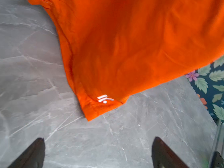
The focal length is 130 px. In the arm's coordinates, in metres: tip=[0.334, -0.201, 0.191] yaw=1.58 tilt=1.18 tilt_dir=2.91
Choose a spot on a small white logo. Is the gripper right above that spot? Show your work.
Small white logo: at (104, 99)
Spot straight below the gripper: (41, 163)
Offset right in the image ≈ 0.088 m
Offset up in the image ≈ 0.102 m
Image right, in the arm's axes = (cos(yaw), sin(yaw)) = (cos(1.58), sin(1.58)) = (-0.009, 1.000)
Image up, in the arm's axes = (-sin(yaw), cos(yaw)) = (-1.000, -0.009)
Move = offset right * image right + offset up * image up = 0.088 * (-0.009, 1.000) + 0.102 * (-1.000, -0.009) = (-0.103, 0.087) m
Target = tip + move = (0.334, -0.201) + (-0.103, 0.087) = (0.231, -0.114) m
Length of the move = sqrt((-0.103)^2 + 0.087^2) = 0.135 m
Lined up (within 0.02 m)? 0.135 >= 0.02, so no
